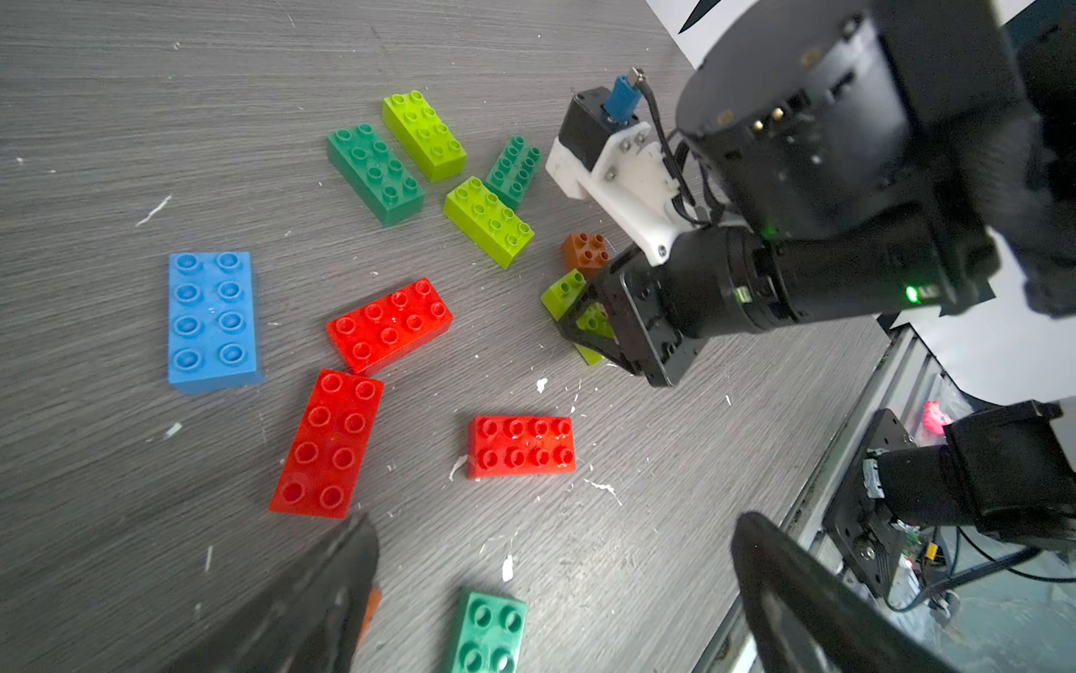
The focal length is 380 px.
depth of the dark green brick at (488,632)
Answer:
18.1 cm, roughly.
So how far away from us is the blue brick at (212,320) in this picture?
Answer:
Looks like 18.1 cm.
